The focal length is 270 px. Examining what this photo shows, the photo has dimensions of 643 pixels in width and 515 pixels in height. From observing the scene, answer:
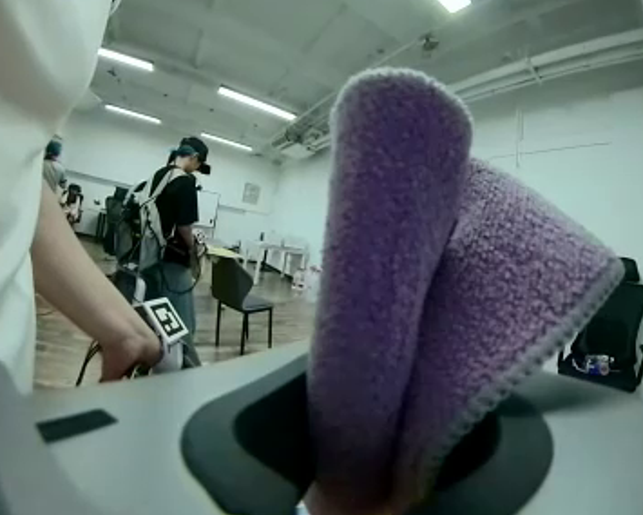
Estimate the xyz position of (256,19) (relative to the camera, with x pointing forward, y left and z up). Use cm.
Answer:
(289.3, 104.7, 314.3)

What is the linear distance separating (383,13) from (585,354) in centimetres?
399.0

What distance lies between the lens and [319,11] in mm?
2632

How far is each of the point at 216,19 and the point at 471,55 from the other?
349.5 centimetres

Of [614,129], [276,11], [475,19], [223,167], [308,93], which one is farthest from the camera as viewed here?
[223,167]

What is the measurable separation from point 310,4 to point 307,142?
2.78 metres

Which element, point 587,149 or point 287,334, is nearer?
point 587,149

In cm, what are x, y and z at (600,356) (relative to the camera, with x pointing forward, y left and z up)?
(125.7, -181.1, -77.9)

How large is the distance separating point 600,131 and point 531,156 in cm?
68.7

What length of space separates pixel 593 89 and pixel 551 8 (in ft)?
2.84

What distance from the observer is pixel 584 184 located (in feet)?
5.09

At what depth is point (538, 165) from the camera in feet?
6.31

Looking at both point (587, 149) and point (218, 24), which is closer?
point (587, 149)

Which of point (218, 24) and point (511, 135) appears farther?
point (218, 24)

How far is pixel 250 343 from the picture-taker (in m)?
2.56

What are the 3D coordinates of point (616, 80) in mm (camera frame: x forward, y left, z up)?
(1181, -2517, 1450)

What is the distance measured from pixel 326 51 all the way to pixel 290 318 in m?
3.82

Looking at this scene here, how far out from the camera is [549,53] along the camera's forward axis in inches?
51.59

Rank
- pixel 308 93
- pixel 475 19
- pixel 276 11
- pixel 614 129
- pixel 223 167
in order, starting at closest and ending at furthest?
pixel 614 129 < pixel 475 19 < pixel 276 11 < pixel 308 93 < pixel 223 167

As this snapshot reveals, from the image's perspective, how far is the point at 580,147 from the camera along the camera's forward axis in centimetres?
156.2

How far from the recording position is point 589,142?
148.4 cm

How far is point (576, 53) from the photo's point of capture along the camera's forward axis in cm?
115.1

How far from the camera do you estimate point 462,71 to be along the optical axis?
97.54 inches
